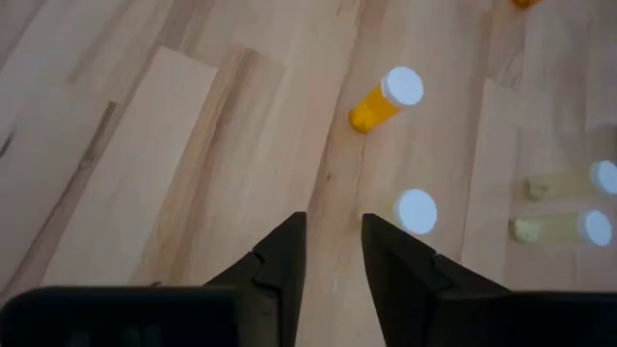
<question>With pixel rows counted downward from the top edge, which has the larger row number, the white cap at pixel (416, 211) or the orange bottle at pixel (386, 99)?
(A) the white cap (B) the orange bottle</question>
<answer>(A) the white cap</answer>
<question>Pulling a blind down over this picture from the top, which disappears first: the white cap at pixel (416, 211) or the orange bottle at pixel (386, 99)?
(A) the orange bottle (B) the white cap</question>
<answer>(A) the orange bottle</answer>
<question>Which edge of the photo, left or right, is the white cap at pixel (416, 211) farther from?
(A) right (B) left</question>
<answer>(B) left</answer>
